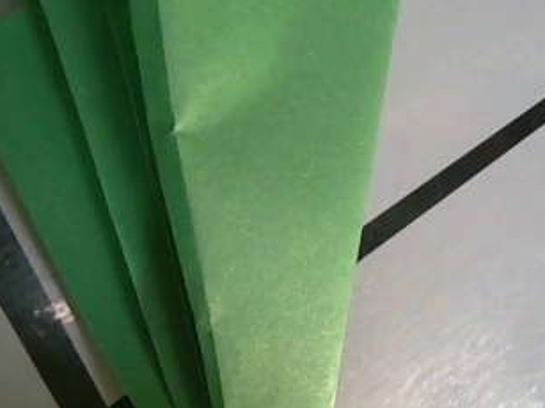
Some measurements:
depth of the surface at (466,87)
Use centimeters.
Somewhere near 9.8 cm.
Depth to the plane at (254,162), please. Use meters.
Looks like 0.071 m.
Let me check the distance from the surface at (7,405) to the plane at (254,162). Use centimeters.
Close to 3.3 cm.
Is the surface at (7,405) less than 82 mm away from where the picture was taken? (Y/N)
Y
